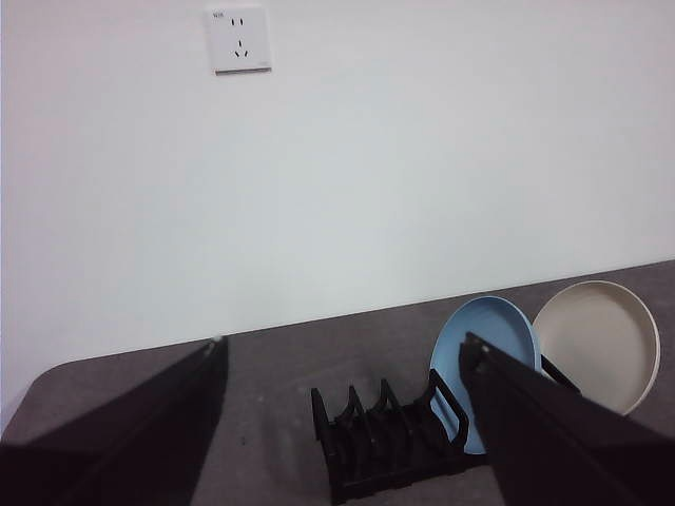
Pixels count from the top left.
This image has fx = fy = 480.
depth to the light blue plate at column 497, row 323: 63.6 cm
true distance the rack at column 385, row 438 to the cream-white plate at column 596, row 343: 32.0 cm
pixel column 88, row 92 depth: 76.1 cm
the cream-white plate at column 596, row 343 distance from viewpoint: 66.7 cm
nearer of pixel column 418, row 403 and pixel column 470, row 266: Pixel column 418, row 403
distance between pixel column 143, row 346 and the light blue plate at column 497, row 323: 62.8 cm
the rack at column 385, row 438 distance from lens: 63.0 cm
